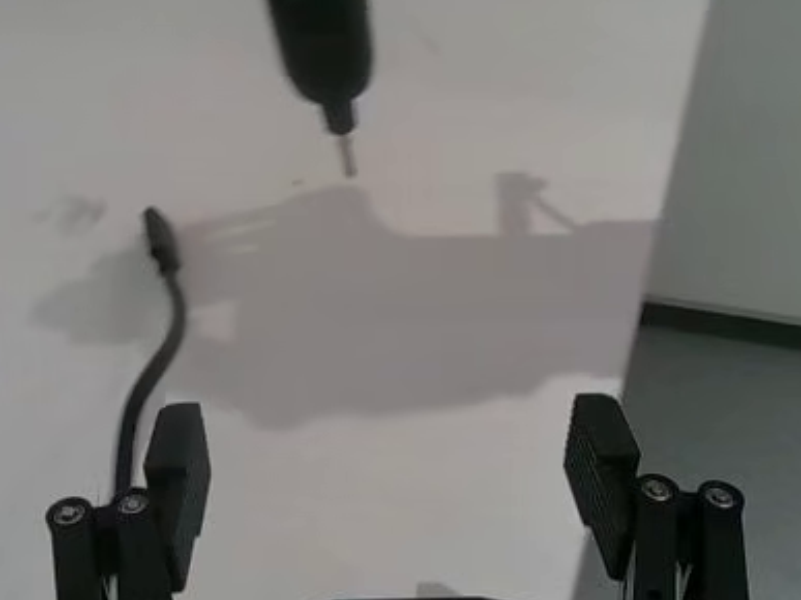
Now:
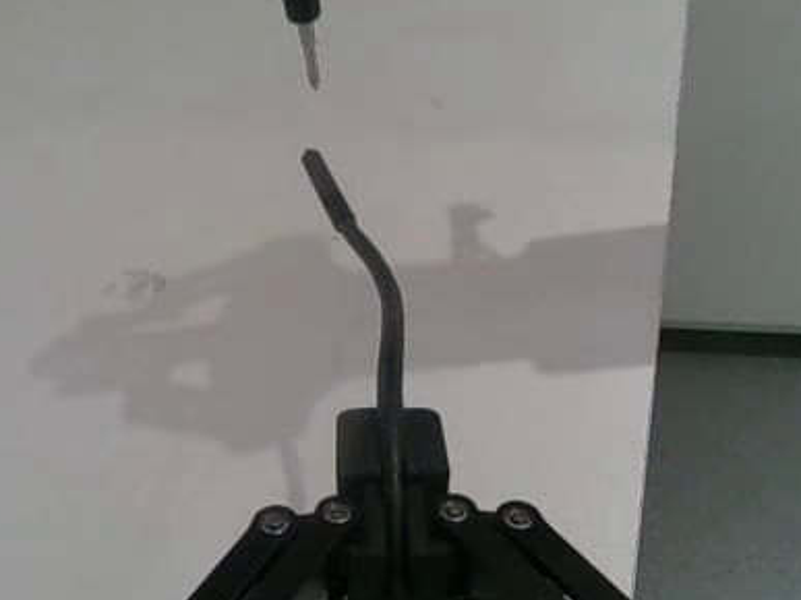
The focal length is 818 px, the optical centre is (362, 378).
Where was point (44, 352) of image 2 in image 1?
out of view
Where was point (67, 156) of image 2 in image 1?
[17, 62]
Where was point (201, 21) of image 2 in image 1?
out of view
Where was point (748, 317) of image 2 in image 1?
[743, 302]
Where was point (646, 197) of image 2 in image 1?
[645, 170]
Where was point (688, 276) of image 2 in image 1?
[686, 253]
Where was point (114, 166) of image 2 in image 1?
[67, 79]
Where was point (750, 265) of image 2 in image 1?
[751, 249]
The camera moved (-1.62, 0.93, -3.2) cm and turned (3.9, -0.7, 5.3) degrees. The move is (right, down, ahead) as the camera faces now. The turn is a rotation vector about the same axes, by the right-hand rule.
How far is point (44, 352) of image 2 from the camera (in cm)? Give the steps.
Same point in image 1: out of view, so can't triangulate
Depth ~ 34.6 cm
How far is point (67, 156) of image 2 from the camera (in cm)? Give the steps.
Same point in image 1: (17, 62)
Lens distortion: small
Without the rotation = (17, 62) rotated by (-3.9, 0.7, -5.3) degrees = (12, 157)
Disparity in x = 12 - 67 = -55 px
Pixels from centre = 12 - 362 = -350 px
Depth = (focal length * move right - pixels from centre * move ahead) / disparity = (818 * (-1.62) - (-350) * (-3.2)) / (-55) = (-1325.16 - 1120) / (-55) = -2445.16 / (-55) = 44.5 cm
